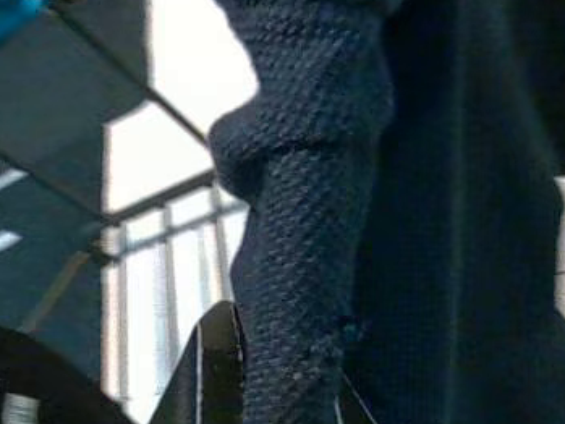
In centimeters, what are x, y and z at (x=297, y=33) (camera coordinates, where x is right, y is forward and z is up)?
(0.1, 7.4, 2.0)

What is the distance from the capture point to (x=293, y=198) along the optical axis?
69 mm

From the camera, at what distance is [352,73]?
0.073m

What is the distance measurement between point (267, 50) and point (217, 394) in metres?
0.040

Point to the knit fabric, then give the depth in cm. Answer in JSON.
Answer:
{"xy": [306, 222], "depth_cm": 6.8}

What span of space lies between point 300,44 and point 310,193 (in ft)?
0.056

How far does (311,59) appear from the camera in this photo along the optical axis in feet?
0.238

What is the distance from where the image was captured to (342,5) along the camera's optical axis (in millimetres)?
75

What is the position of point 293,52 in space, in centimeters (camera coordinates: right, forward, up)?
(0.1, 7.3, 1.7)

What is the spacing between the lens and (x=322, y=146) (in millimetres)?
70

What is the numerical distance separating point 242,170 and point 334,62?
1.5 cm

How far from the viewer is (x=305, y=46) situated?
0.240 ft

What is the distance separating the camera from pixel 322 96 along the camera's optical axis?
0.233 ft

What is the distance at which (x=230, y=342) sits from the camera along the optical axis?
0.282 feet
